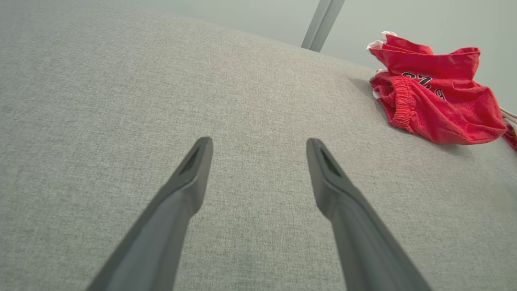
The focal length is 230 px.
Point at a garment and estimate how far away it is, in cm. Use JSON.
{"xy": [439, 106], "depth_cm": 29.1}
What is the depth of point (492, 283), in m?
0.191
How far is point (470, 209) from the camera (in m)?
0.238
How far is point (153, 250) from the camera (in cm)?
6.0
